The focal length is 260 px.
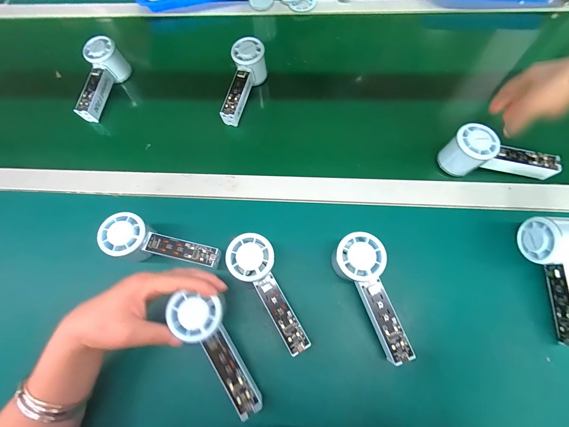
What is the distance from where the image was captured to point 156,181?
0.44 m

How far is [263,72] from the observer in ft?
1.60

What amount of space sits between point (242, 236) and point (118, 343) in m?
0.17

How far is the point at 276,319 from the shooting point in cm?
31.7

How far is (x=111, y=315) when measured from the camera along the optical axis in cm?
26.1

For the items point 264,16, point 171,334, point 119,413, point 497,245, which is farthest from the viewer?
point 264,16

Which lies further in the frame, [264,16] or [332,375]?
[264,16]

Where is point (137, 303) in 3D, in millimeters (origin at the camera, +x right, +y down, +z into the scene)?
(-150, 91, 267)

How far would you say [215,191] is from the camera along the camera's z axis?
0.42 m

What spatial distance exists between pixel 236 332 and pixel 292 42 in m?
0.93

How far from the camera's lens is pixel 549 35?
592 millimetres

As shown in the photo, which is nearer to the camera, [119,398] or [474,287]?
[119,398]

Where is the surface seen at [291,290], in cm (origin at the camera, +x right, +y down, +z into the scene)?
(1.0, 11.0, 37.7)

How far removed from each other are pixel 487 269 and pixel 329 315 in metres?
0.23

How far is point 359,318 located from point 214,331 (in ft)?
0.63

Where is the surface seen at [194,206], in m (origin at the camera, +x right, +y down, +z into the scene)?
(-0.142, -0.011, 0.416)

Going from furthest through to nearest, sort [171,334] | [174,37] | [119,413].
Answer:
1. [174,37]
2. [119,413]
3. [171,334]

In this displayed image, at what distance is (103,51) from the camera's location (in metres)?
0.48

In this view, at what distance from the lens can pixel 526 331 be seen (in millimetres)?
336

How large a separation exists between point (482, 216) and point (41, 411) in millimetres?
579

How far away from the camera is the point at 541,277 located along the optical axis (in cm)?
33.6

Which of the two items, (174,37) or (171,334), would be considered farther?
(174,37)

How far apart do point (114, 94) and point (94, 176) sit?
19.5cm
